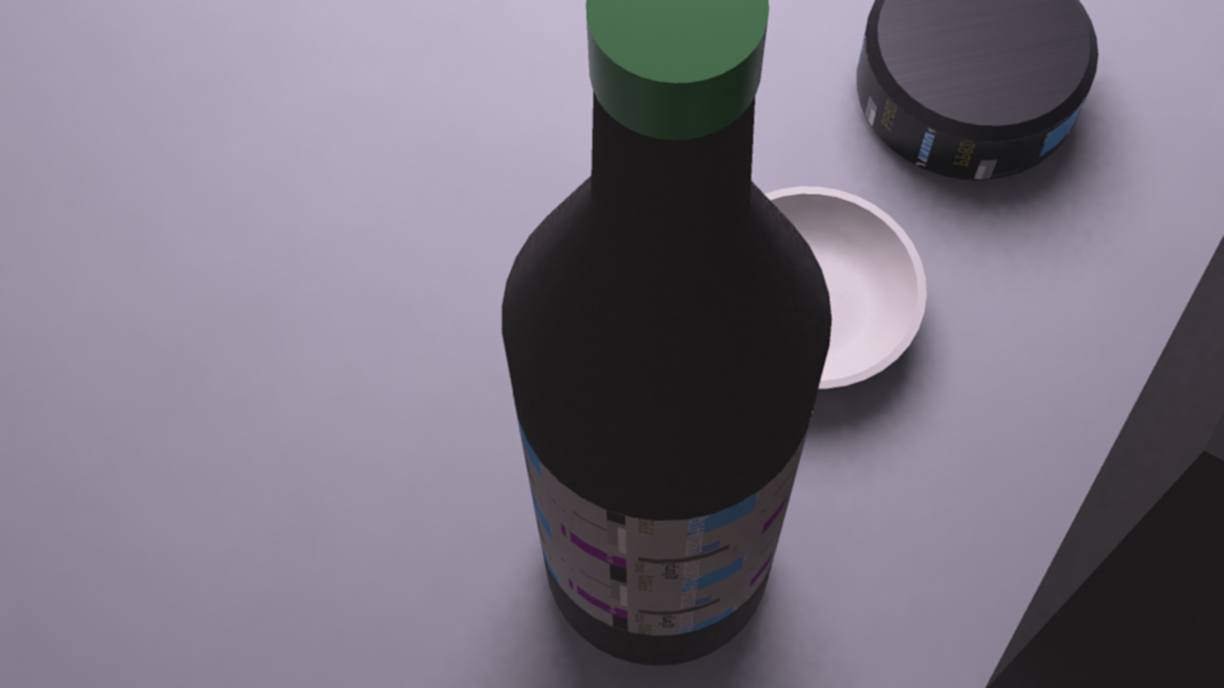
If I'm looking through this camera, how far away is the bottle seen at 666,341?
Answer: In camera coordinates, the bottle seen at 666,341 has a depth of 32.0cm.
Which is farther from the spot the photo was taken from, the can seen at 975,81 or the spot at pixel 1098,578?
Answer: Checking the can seen at 975,81 against the spot at pixel 1098,578, the farther from the camera turns out to be the can seen at 975,81.
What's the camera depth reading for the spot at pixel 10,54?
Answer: The camera's distance to the spot at pixel 10,54 comes out to 62.0cm.
